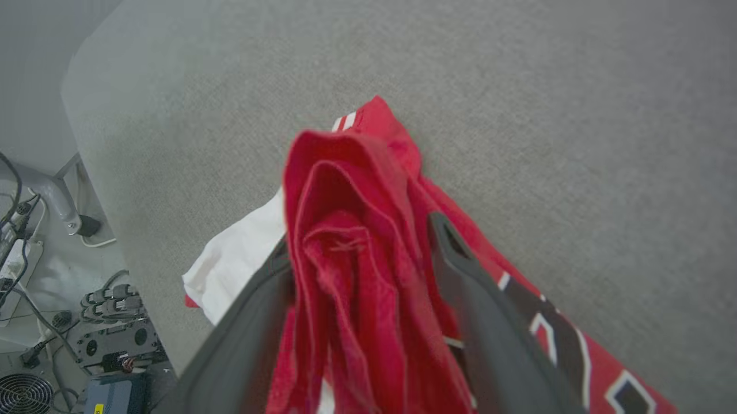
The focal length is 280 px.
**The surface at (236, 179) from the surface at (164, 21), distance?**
10 inches.

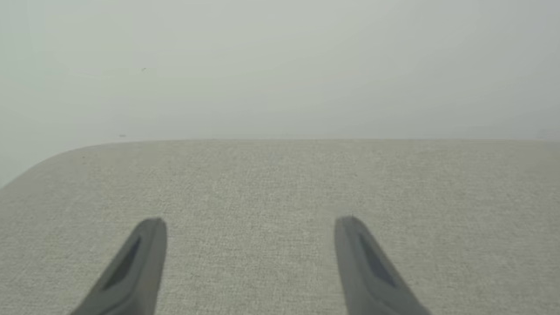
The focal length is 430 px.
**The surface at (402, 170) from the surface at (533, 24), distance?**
13 inches.

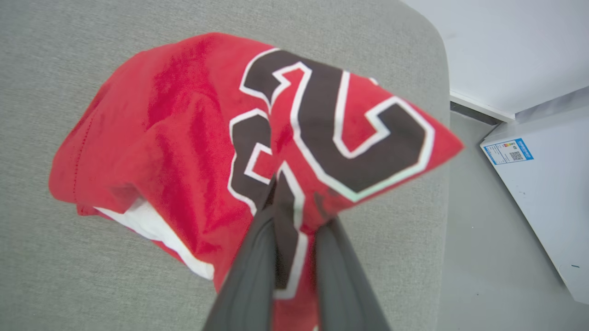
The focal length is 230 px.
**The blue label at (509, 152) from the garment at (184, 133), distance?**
35 inches.

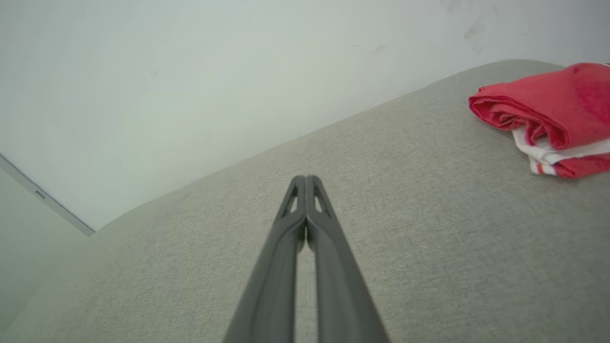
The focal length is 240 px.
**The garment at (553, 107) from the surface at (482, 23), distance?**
18 inches.

